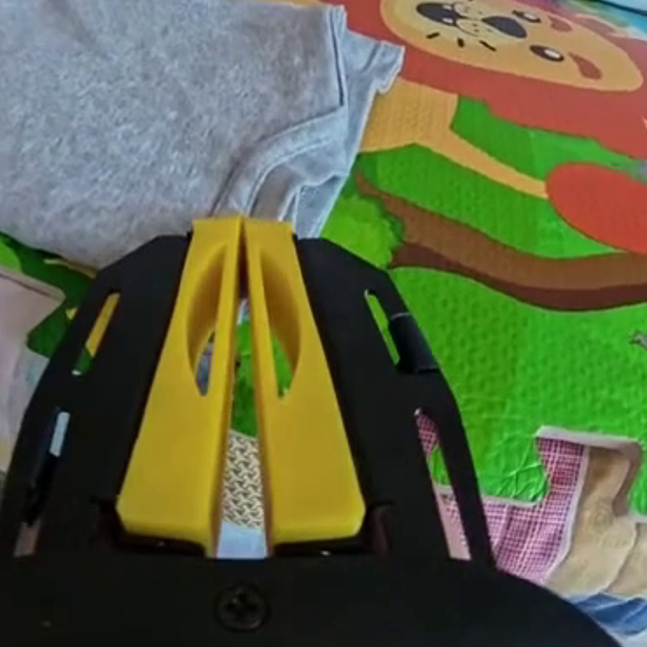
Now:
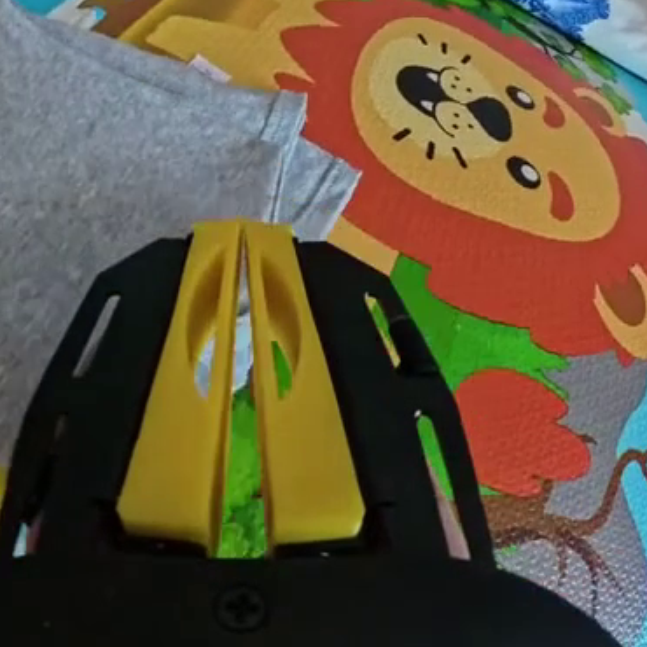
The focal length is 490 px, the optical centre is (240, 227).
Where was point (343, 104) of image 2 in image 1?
[376, 20]
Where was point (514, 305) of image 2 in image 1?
[574, 124]
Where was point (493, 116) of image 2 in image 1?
[507, 25]
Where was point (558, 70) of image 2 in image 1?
[555, 5]
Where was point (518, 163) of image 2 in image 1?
[540, 48]
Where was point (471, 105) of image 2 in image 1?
[485, 20]
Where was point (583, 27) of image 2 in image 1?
out of view
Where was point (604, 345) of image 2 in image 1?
out of view
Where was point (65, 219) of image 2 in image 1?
[160, 82]
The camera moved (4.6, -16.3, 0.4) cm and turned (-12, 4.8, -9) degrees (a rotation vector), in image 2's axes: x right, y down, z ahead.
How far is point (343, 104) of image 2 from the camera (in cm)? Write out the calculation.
Same point in image 1: (376, 20)
Lens distortion: too large to triangulate
Estimated depth ≈ 40.0 cm
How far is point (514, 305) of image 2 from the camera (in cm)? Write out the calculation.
Same point in image 1: (574, 124)
Lens distortion: too large to triangulate
Estimated depth ≈ 31.9 cm
